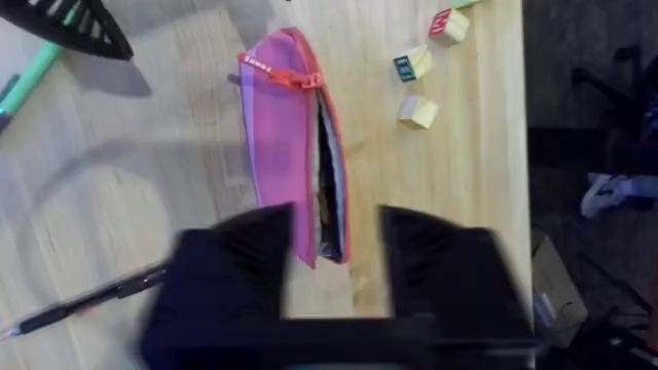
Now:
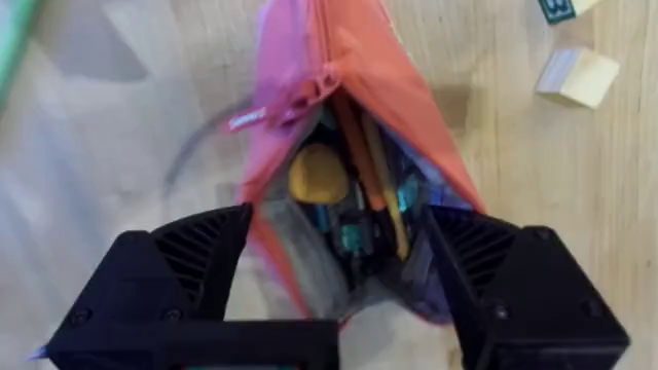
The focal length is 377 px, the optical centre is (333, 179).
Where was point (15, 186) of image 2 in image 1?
[21, 178]
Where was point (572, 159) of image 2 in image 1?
[418, 160]
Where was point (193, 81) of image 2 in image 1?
[188, 100]
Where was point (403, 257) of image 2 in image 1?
[331, 221]
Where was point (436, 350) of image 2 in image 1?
[347, 293]
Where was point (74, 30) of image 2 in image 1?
hidden
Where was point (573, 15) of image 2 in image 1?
[414, 78]
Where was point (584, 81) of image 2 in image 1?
[422, 114]
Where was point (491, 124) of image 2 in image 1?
[376, 138]
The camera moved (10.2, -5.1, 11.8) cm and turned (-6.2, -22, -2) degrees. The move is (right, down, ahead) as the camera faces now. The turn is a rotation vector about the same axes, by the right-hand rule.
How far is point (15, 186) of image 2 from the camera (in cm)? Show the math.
Match in image 1: (21, 178)
Lens distortion: small
With the camera's turn undone = (21, 178) rotated by (6.2, 22, 2) degrees = (213, 134)
Shift in x = 213 − 15 = 198 px
Pixels from centre = 213 − 333 = -120 px
Depth = (focal length × move right − pixels from centre × move ahead) ÷ shift = (377 × 10.2 − (-120) × 11.8) ÷ 198 = (3845.4 − (-1416)) ÷ 198 = 5261.4 ÷ 198 = 26.6 cm
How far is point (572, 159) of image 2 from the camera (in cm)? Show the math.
Match in image 1: (418, 160)
Lens distortion: small
With the camera's turn undone = (418, 160) rotated by (6.2, 22, 2) degrees = (598, 117)
Shift in y = 117 − 159 = -42 px
Pixels from centre = 117 − 179 = -62 px
Depth = (focal length × move down − pixels from centre × move ahead) ÷ shift = (377 × (-5.1) − (-62) × 11.8) ÷ (-42) = (-1922.7 − (-731.6)) ÷ (-42) = -1191.1 ÷ (-42) = 28.4 cm
